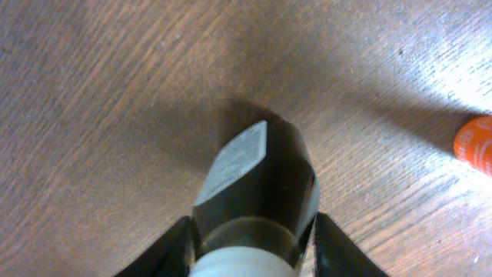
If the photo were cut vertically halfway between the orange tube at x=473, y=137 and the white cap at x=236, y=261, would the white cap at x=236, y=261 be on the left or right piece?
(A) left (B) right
A
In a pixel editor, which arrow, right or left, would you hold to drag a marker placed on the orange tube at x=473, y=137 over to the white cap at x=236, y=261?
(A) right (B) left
B
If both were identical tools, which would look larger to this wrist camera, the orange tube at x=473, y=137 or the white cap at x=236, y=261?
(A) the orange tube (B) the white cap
B
